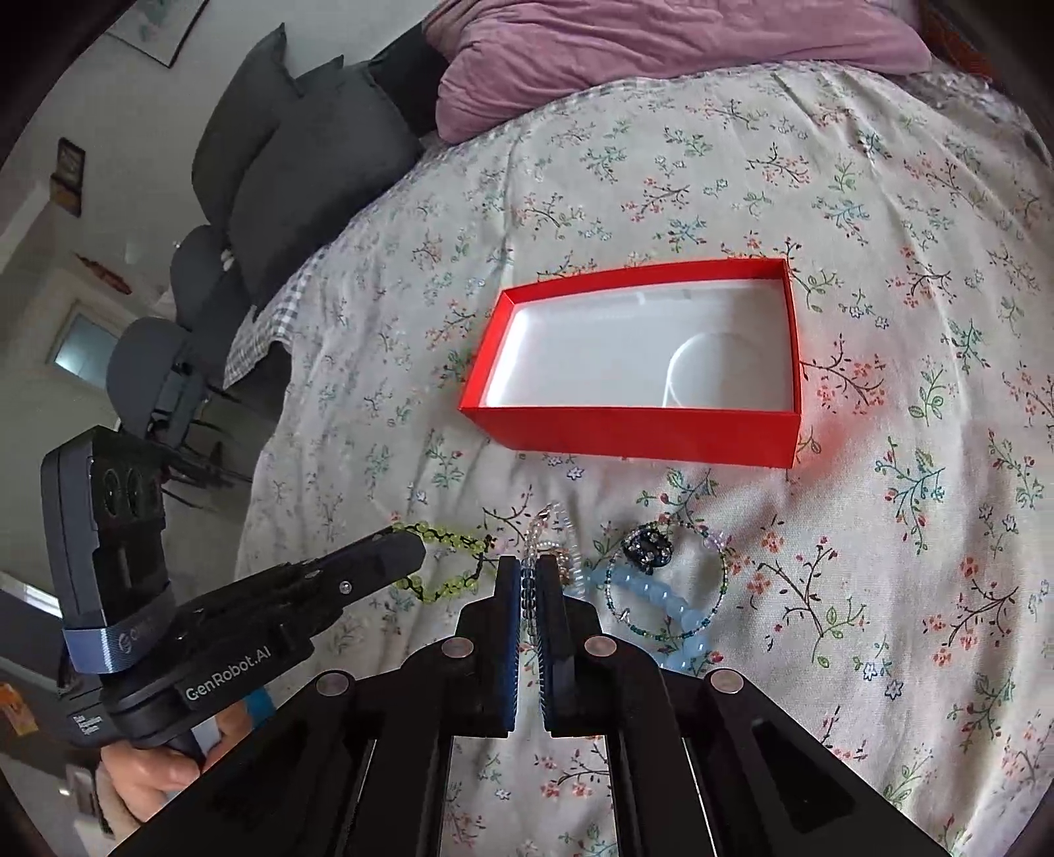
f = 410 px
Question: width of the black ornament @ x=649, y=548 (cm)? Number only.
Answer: 2.2

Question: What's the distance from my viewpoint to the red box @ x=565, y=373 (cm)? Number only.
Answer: 22.4

